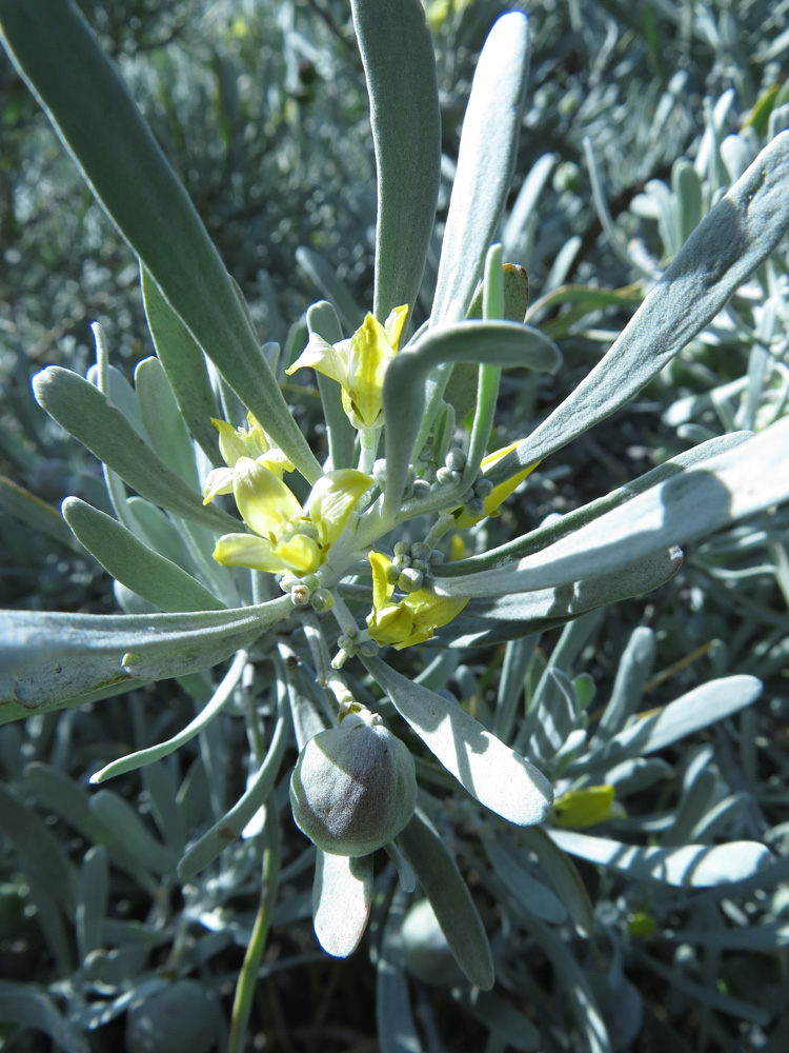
Can you estimate how wide the green fruit at [353, 787] actually is? Report lengths in meters. Answer: Side to side, the width of the green fruit at [353, 787] is about 0.012 m.
For my lab report, what is the width of the yellow flower at [287, 518]? Report lengths in meters. Answer: The breadth of the yellow flower at [287, 518] is about 0.014 m.
